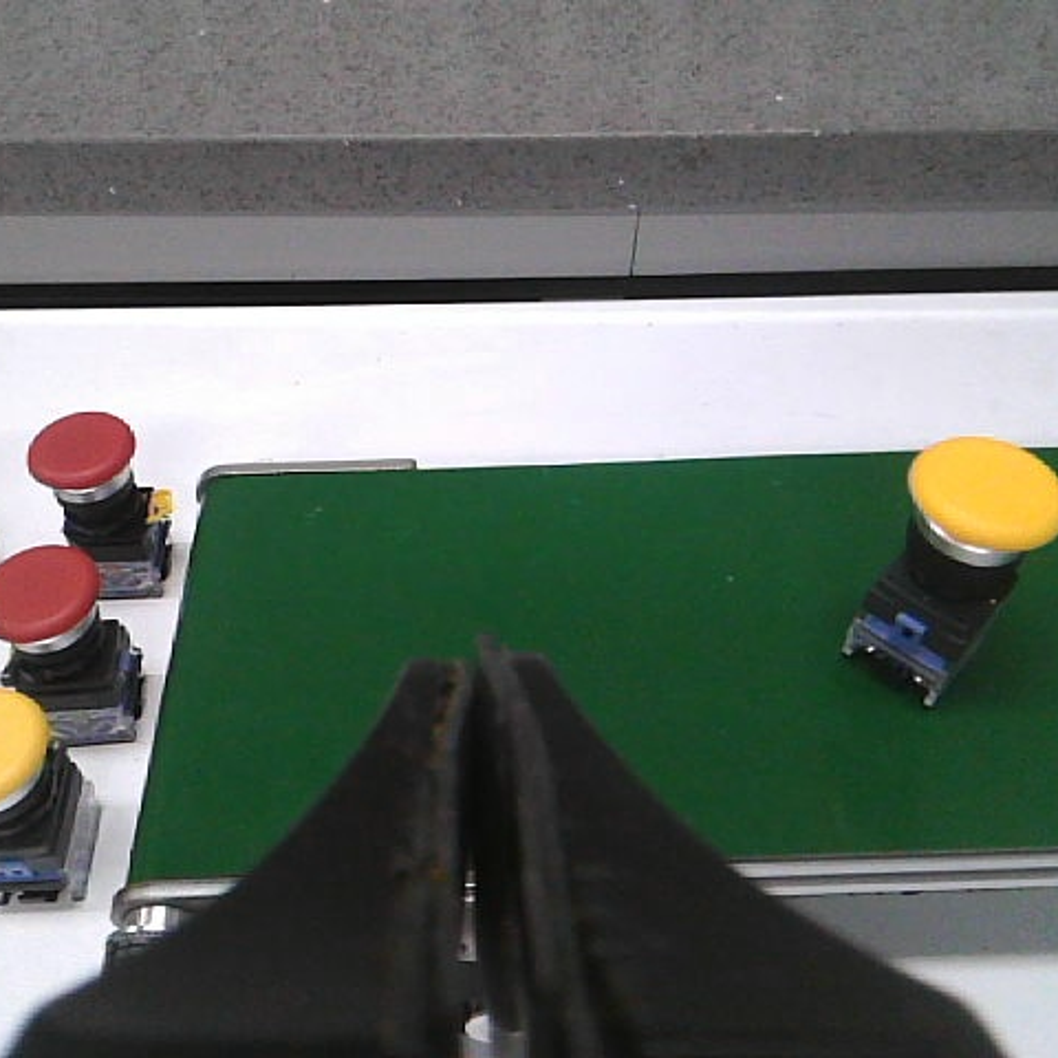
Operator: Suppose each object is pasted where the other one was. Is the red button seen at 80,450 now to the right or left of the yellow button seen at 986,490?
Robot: right
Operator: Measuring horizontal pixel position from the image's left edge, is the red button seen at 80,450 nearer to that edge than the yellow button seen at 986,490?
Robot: yes
